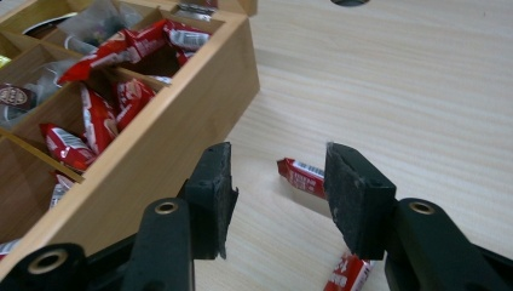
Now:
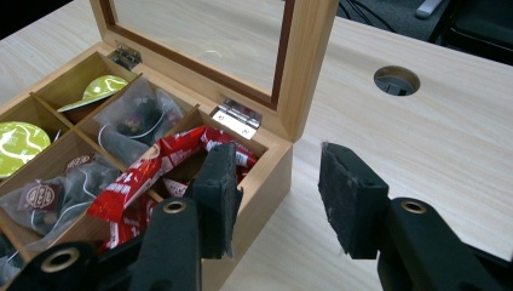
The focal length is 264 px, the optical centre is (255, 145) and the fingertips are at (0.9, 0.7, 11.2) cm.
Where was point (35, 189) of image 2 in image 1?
[6, 90]
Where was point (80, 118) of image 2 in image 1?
[45, 34]
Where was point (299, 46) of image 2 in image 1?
out of view
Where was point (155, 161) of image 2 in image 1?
[121, 43]
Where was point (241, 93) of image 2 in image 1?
out of view
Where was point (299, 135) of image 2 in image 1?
[254, 10]
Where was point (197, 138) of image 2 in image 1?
[160, 29]
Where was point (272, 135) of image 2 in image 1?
[229, 13]
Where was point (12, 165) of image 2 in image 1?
out of view
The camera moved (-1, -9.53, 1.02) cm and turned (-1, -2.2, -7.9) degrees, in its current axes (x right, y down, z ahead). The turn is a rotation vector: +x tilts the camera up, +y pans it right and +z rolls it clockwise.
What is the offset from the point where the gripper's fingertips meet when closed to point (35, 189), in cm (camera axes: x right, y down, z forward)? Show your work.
Same point in image 1: (6, 90)
Lens distortion: small
With the camera's turn undone = (6, 90) rotated by (1, 2.2, 7.9) degrees = (33, 55)
Shift in y = 55 - 189 = -134 px
Pixels from centre = 55 - 145 = -90 px
Depth = (focal length · move down - pixels from centre · move ahead) / shift = (264 · (-9.53) - (-90) · 1.02) / (-134) = (-2515.92 - (-91.8)) / (-134) = -2424.12 / (-134) = 18.1 cm
Right of the camera ≈ -15.3 cm
Down from the camera ≈ 3.1 cm
Offset = (right, down, depth) - fingertips = (-15.3, 3.1, 18.1) - (0.9, 0.7, 11.2) = (-16.2, 2.4, 6.9) cm
Would closing now pinch that exact spot? no
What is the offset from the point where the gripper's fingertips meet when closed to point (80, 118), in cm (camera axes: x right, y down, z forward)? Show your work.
Same point in image 1: (45, 34)
Lens distortion: small
With the camera's turn undone = (45, 34) rotated by (1, 2.2, 7.9) degrees = (76, 5)
Shift in y = 5 - 118 = -113 px
Pixels from centre = 5 - 145 = -140 px
Depth = (focal length · move down - pixels from centre · move ahead) / shift = (264 · (-9.53) - (-140) · 1.02) / (-113) = (-2515.92 - (-142.8)) / (-113) = -2373.12 / (-113) = 21.0 cm
Right of the camera ≈ -14.1 cm
Down from the camera ≈ -2.2 cm
Offset = (right, down, depth) - fingertips = (-14.1, -2.2, 21.0) - (0.9, 0.7, 11.2) = (-15.0, -2.9, 9.8) cm
Would closing now pinch that exact spot? no
